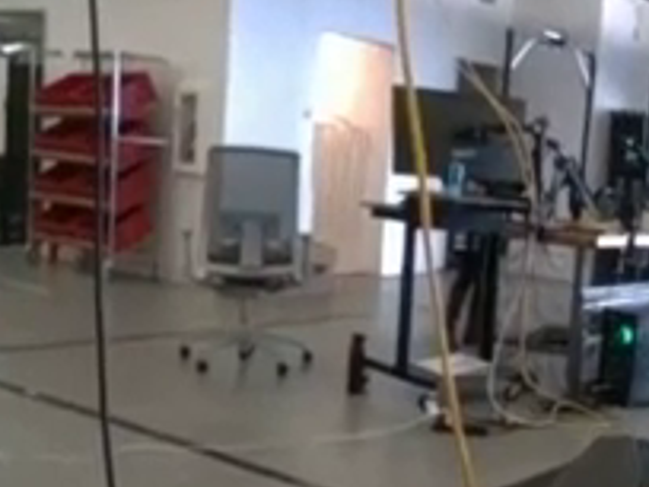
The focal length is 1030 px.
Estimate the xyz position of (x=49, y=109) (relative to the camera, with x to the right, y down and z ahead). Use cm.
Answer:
(-153.1, -76.1, 659.1)

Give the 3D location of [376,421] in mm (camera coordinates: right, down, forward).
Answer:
(217, 709, 4126)

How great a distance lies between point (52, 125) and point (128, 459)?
3.415 meters

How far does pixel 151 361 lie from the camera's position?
5.003 meters

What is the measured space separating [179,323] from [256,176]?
1.150 meters

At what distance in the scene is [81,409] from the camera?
4.209 metres

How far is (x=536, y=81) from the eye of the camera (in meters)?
5.633

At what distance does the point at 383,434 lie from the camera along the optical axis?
398.1 centimetres

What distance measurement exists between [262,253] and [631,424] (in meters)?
1.922

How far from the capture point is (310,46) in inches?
250.20

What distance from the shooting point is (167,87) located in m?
6.604

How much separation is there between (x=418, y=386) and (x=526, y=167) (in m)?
1.088

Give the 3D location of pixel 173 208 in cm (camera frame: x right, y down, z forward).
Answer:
(-85.1, -19.7, 657.0)

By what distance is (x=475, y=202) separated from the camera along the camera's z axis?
4330mm

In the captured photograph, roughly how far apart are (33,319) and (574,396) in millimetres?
2792

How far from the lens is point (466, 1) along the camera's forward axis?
5.966 m

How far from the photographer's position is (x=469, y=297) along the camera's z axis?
15.784 feet
